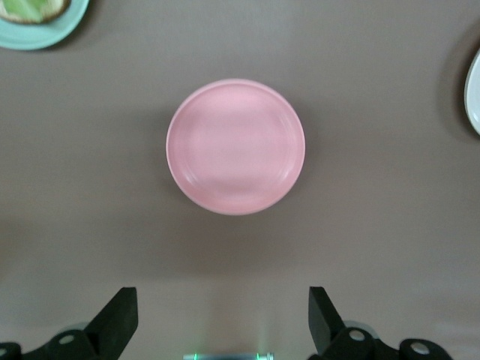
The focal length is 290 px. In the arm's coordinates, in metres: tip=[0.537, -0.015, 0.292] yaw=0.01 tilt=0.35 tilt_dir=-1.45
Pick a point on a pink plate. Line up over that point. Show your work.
Pink plate: pixel (235, 139)
Going straight down, the gripper lands at: (226, 142)
Offset right in the image ≈ 0.014 m
Offset up in the image ≈ 0.004 m
Image right, in the arm's axes = (cos(yaw), sin(yaw)) = (cos(0.01), sin(0.01)) = (1.000, 0.010)
Image up, in the arm's axes = (-sin(yaw), cos(yaw)) = (-0.010, 1.000)
Move = offset right × image right + offset up × image up = 0.014 × (1.000, 0.010) + 0.004 × (-0.010, 1.000) = (0.014, 0.004) m
Goal = tip + move = (0.537, -0.015) + (0.014, 0.004) = (0.551, -0.011) m
Distance to move = √(0.014² + 0.004²) = 0.015 m
Lined up before moving (within 0.02 m)? 0.015 < 0.02, so yes
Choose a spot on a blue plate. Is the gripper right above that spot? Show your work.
Blue plate: pixel (17, 37)
Going straight down, the gripper lands at: (226, 142)
Offset right in the image ≈ -0.251 m
Offset up in the image ≈ 0.144 m
Image right, in the arm's axes = (cos(yaw), sin(yaw)) = (cos(0.01), sin(0.01)) = (1.000, 0.010)
Image up, in the arm's axes = (-sin(yaw), cos(yaw)) = (-0.010, 1.000)
Move = offset right × image right + offset up × image up = -0.251 × (1.000, 0.010) + 0.144 × (-0.010, 1.000) = (-0.252, 0.141) m
Goal = tip + move = (0.537, -0.015) + (-0.252, 0.141) = (0.285, 0.126) m
Distance to move = √((-0.252)² + 0.141²) = 0.289 m
Lined up (within 0.02 m)? 0.289 ≥ 0.02, so no
